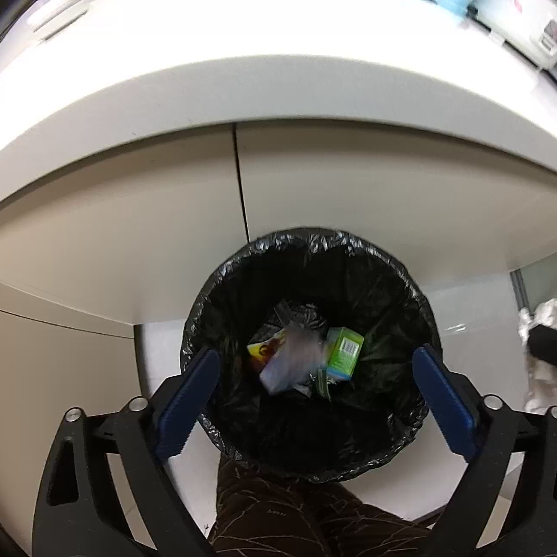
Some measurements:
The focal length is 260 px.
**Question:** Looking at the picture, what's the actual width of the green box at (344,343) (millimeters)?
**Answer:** 55 mm

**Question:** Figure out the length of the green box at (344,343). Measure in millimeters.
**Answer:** 84 mm

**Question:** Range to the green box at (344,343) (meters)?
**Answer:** 0.426 m

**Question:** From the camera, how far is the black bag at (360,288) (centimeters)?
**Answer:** 35.7 cm

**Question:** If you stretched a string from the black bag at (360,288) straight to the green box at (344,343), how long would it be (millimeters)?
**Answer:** 116 mm

